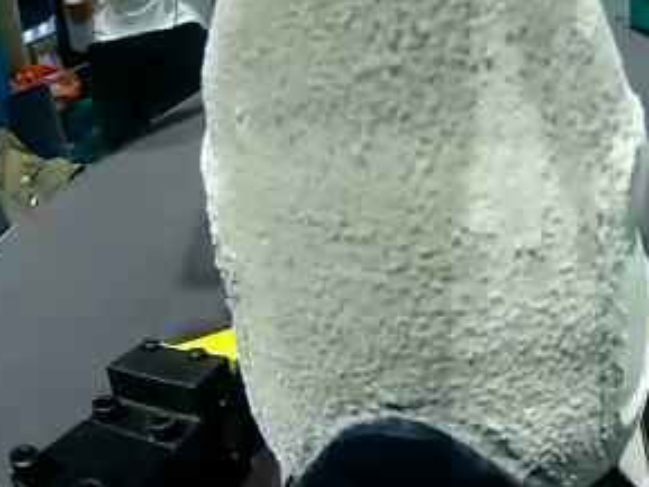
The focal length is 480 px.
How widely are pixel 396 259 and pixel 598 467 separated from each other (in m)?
0.045

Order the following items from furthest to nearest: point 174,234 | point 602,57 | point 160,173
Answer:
1. point 160,173
2. point 174,234
3. point 602,57

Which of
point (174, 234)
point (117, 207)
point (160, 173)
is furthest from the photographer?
point (160, 173)

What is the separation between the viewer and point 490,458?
0.188 feet

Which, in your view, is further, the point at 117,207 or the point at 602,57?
the point at 117,207

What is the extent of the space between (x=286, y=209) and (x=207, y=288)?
15.9 centimetres

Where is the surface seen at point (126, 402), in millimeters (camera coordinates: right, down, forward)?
(-38, 30, 80)

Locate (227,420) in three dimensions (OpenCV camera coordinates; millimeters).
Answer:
(-20, 35, 88)

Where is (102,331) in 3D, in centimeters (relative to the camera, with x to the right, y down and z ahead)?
(-10.4, 4.3, 20.1)

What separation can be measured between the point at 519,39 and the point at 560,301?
0.109 ft

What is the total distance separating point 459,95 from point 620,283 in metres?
0.033

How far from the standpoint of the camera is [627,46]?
43.2 cm

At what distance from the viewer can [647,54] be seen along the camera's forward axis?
1.274 ft

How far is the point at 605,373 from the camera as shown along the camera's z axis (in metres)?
0.056

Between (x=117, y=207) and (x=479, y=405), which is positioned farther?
(x=117, y=207)

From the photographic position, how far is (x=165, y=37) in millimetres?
1007

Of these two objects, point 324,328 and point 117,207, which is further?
point 117,207

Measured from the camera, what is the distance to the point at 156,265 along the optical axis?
9.47 inches

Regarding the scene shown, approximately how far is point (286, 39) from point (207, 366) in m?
0.059

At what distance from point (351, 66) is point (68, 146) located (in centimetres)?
230.7

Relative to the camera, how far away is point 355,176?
57 millimetres

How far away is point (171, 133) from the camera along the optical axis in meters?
0.472

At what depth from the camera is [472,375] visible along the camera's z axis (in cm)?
5.8
